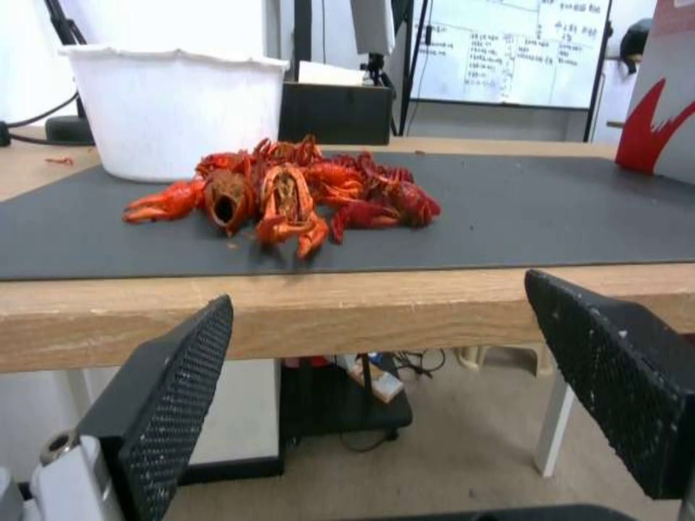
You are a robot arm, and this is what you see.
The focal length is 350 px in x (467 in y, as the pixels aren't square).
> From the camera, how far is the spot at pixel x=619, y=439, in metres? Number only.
0.078
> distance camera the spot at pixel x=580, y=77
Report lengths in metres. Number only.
2.743
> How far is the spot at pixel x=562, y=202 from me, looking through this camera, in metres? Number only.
0.341
